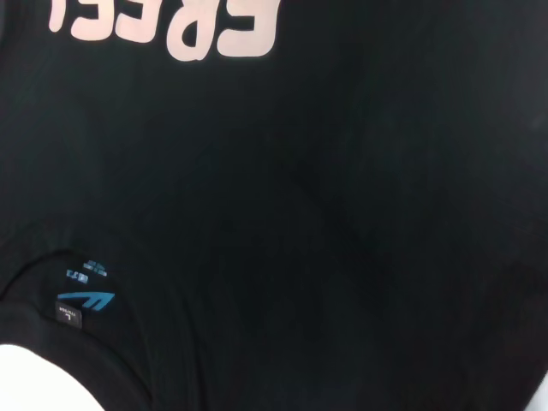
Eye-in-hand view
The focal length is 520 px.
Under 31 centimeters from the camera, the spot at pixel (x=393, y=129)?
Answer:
Yes
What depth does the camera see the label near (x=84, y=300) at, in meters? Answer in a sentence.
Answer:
The estimated depth of the label near (x=84, y=300) from the camera is 0.293 meters.
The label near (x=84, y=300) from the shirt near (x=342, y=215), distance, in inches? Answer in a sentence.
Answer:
As the crow flies, the label near (x=84, y=300) to the shirt near (x=342, y=215) is 6.3 inches.
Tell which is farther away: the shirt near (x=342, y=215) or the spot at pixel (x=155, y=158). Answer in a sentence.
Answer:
Of the shirt near (x=342, y=215) and the spot at pixel (x=155, y=158), the more distant from the viewpoint is the spot at pixel (x=155, y=158).
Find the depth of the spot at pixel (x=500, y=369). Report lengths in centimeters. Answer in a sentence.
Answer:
The z-distance from the camera to the spot at pixel (x=500, y=369) is 19.2 centimeters.
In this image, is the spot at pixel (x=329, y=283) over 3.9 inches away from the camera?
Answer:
Yes
